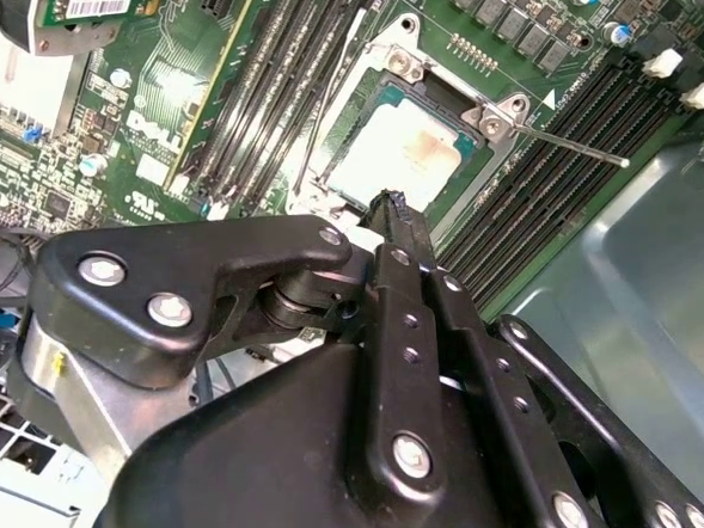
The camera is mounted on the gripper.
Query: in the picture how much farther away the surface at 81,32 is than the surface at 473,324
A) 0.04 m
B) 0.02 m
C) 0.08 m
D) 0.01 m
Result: A
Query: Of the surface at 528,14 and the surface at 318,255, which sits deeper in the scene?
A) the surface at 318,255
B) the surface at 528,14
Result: B
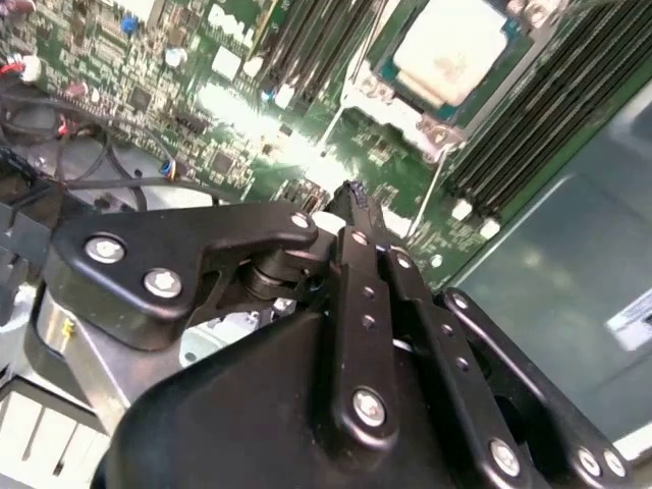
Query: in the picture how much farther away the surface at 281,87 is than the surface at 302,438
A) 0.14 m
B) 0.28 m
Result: A
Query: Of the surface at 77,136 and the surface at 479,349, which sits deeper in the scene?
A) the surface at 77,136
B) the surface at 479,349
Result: A
